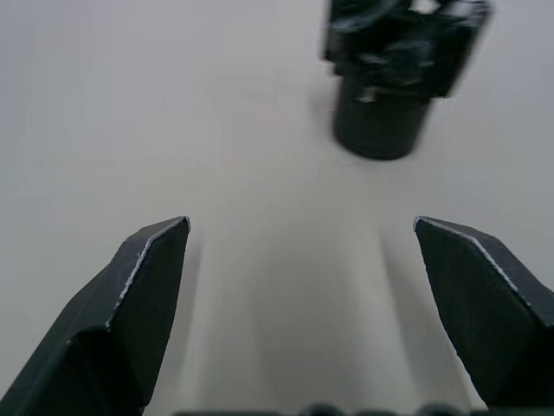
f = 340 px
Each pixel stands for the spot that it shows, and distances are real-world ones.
Work out how far the spot at <262, 378> is from the spot at <259, 321>. Tell me briefly. Answer: ~0.017 meters
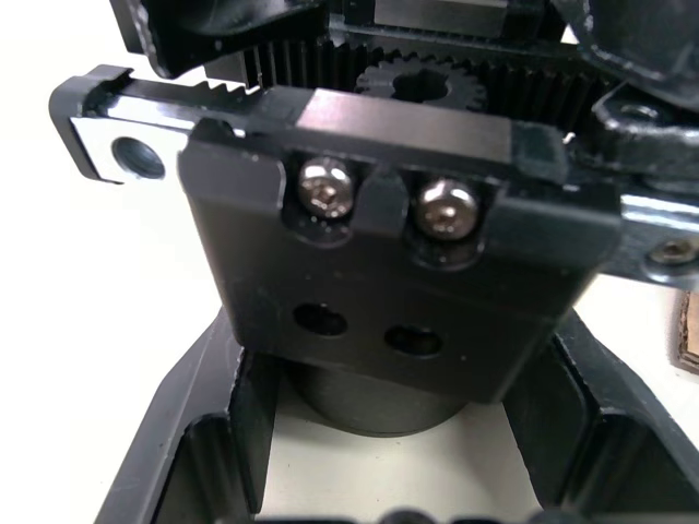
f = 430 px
Work out how far the spot at <326, 490> is from the spot at <553, 447>. Tell me briefly. Answer: ~0.041 meters
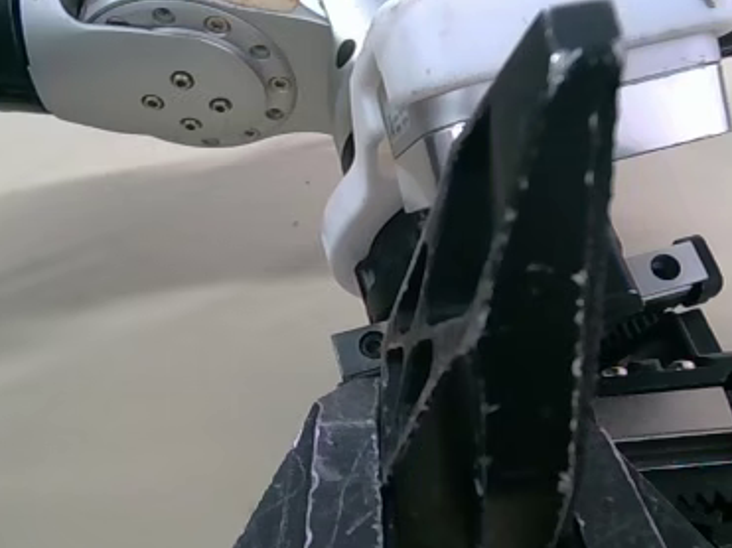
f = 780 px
Work out how far the spot at <306, 73> is from the spot at <79, 436>. Tell me briefly. Answer: ~0.114 meters
